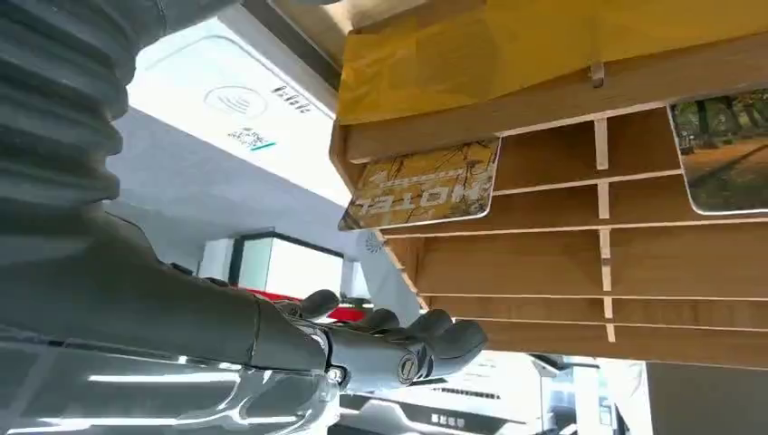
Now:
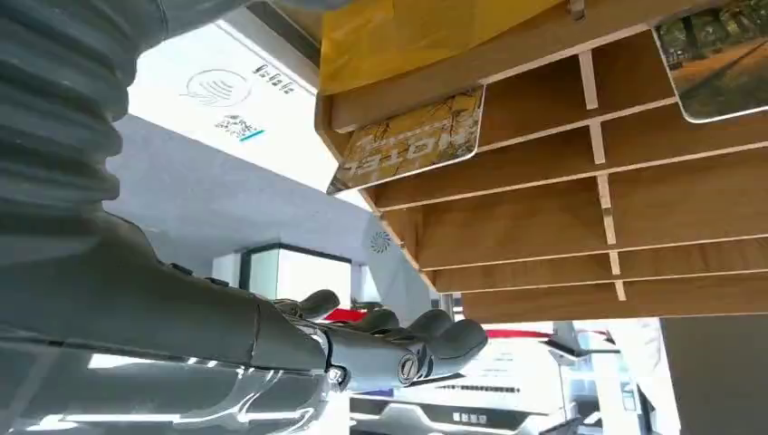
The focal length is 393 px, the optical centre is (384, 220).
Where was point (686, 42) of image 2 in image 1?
[699, 127]
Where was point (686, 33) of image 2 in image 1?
[699, 118]
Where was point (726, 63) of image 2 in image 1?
[735, 157]
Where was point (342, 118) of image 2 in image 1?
[358, 149]
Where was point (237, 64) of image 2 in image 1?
[256, 83]
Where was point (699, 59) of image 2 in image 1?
[710, 148]
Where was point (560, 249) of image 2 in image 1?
[556, 290]
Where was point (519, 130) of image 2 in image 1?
[529, 181]
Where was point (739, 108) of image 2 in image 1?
[743, 206]
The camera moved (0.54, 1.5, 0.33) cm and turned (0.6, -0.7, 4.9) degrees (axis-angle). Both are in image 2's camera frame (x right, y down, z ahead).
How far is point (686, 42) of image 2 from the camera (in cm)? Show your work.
Same point in image 1: (699, 127)
Lens distortion: small
Corrected for the turn = (699, 127) rotated by (-0.6, 0.7, -4.9) degrees = (697, 104)
Shift in y = 104 − 42 = 62 px
Pixels from centre = 104 − 220 = -116 px
Depth = (focal length × move down − pixels from centre × move ahead) ÷ shift = (393 × 1.5 − (-116) × 0.33) ÷ 62 = (589.5 − (-38.28)) ÷ 62 = 627.78 ÷ 62 = 10.1 cm
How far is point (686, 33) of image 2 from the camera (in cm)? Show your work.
Same point in image 1: (699, 118)
Lens distortion: small
Corrected for the turn = (699, 118) rotated by (-0.6, 0.7, -4.9) degrees = (696, 95)
Shift in y = 95 − 33 = 62 px
Pixels from centre = 95 − 220 = -125 px
Depth = (focal length × move down − pixels from centre × move ahead) ÷ shift = (393 × 1.5 − (-125) × 0.33) ÷ 62 = (589.5 − (-41.25)) ÷ 62 = 630.75 ÷ 62 = 10.2 cm
